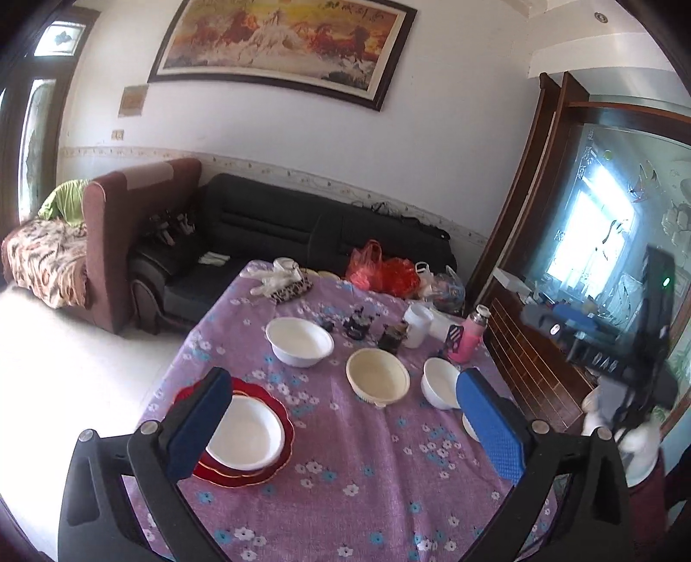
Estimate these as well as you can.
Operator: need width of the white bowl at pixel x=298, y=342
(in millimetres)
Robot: around 146 mm
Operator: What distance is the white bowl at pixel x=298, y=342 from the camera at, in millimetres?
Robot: around 616 mm
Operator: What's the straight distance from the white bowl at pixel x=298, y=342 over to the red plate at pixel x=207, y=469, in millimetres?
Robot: around 374 mm
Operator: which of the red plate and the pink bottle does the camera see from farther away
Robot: the pink bottle
